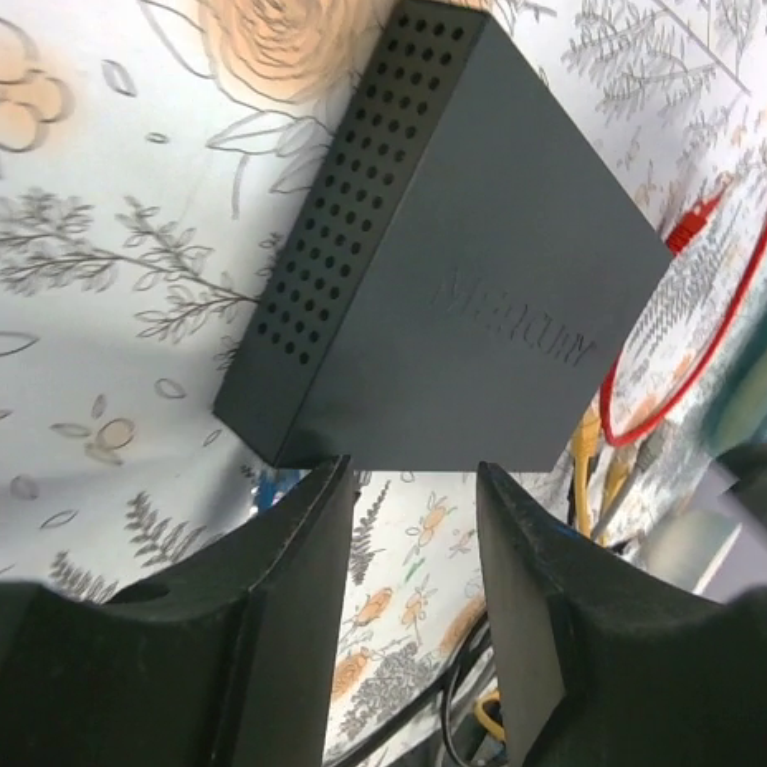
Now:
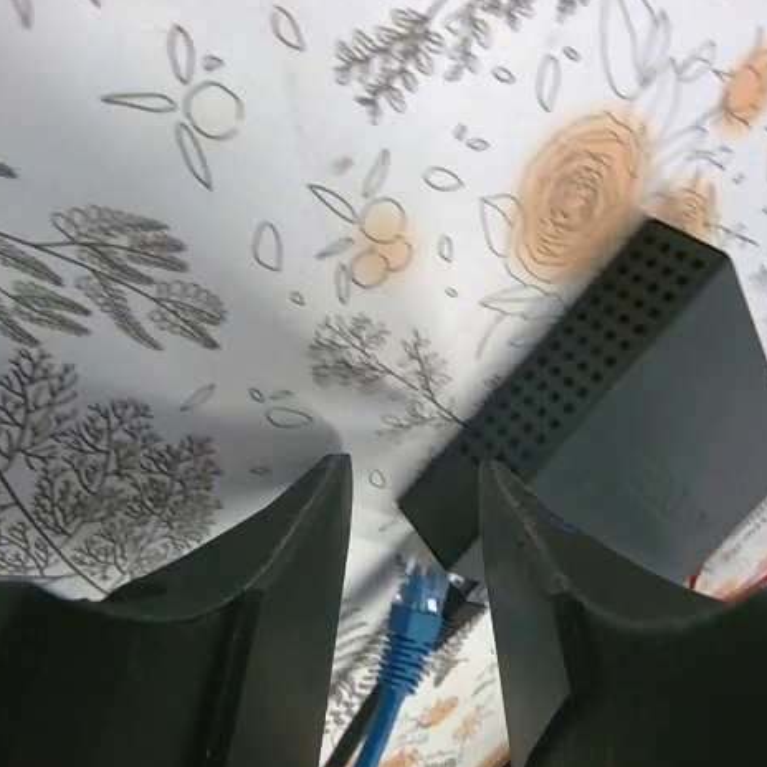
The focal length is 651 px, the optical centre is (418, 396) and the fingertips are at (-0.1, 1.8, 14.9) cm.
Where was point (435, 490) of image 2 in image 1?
[249, 386]
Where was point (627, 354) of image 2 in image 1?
[404, 165]
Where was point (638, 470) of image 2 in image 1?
[479, 303]
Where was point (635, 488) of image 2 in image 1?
[484, 325]
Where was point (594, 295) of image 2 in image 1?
[358, 107]
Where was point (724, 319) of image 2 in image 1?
[515, 100]
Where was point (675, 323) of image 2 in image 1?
[446, 112]
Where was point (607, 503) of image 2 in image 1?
[452, 348]
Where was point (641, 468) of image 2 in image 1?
[481, 301]
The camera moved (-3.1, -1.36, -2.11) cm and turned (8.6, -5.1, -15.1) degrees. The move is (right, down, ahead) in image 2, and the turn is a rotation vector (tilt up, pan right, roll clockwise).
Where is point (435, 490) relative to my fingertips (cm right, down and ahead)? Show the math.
Same point in image 1: (249, 386)
Lens distortion: small
With the camera's turn undone = (249, 386) rotated by (-8.6, 5.1, 15.1) degrees = (304, 447)
Shift in x = 304 − 435 = -131 px
Pixels from centre = 304 − 418 = -114 px
Depth = (focal length × move right − pixels from centre × move ahead) / shift = (651 × (-3.1) − (-114) × (-2.11)) / (-131) = (-2018.1 − 240.54) / (-131) = -2258.64 / (-131) = 17.2 cm
Right of the camera = (x − centre x) × depth / focal length = (435 − 418) × 17.2 / 651 = 0.4 cm
Down from the camera = (y − centre y) × depth / focal length = (490 − 396) × 17.2 / 651 = 2.5 cm
From the fingertips = (right, down, depth) − fingertips = (0.4, 2.5, 17.2) − (-0.1, 1.8, 14.9) = (0.5, 0.7, 2.3) cm
Between the fingers? no
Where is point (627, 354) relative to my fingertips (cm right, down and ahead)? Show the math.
Same point in image 1: (404, 165)
Lens distortion: small
With the camera's turn undone = (404, 165) rotated by (-8.6, 5.1, 15.1) degrees = (507, 280)
Shift in x = 507 − 627 = -120 px
Pixels from centre = 507 − 418 = 89 px
Depth = (focal length × move right − pixels from centre × move ahead) / shift = (651 × (-3.1) − 89 × (-2.11)) / (-120) = (-2018.1 − (-187.79)) / (-120) = -1830.31 / (-120) = 15.3 cm
Right of the camera = (x − centre x) × depth / focal length = (627 − 418) × 15.3 / 651 = 4.9 cm
Down from the camera = (y − centre y) × depth / focal length = (354 − 396) × 15.3 / 651 = -1.0 cm
From the fingertips = (right, down, depth) − fingertips = (4.9, -1.0, 15.3) − (-0.1, 1.8, 14.9) = (5.0, -2.8, 0.4) cm
Between the fingers? no
